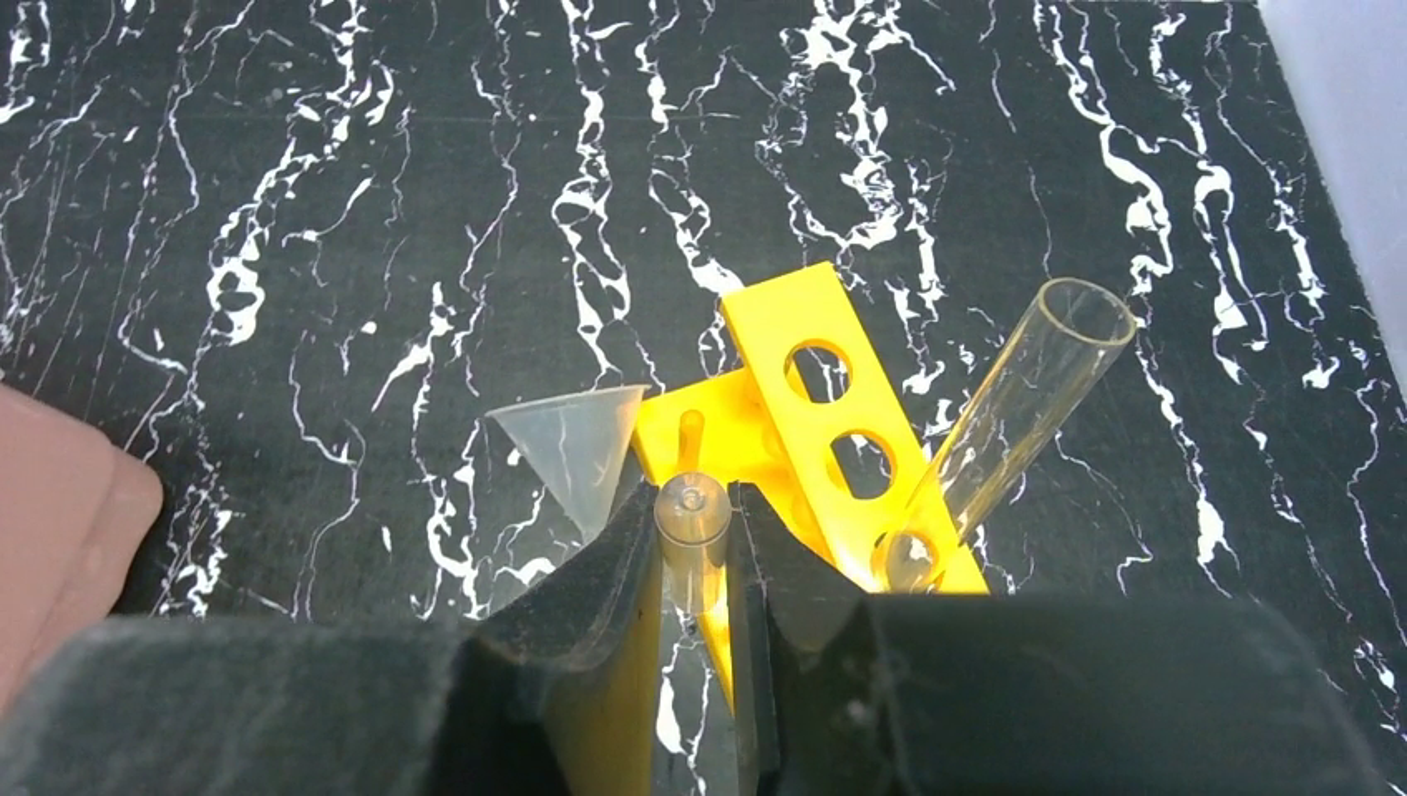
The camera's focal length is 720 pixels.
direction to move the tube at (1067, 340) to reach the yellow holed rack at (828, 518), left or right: left
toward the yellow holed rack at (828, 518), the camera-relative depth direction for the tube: farther
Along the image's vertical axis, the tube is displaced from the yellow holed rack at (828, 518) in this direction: up.
